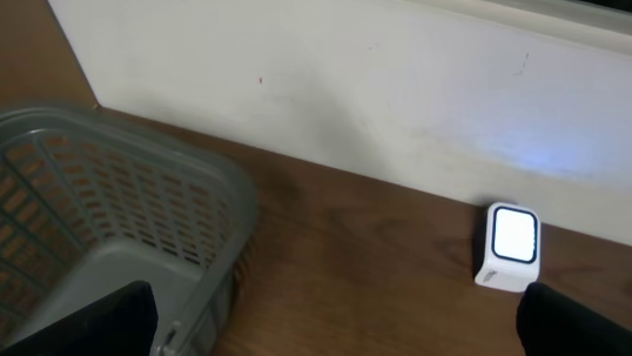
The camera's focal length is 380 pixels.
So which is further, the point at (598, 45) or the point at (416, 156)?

The point at (416, 156).

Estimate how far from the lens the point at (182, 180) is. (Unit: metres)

~0.409 m.

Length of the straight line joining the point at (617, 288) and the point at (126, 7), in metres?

~0.932 m.

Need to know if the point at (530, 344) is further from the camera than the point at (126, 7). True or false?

False.

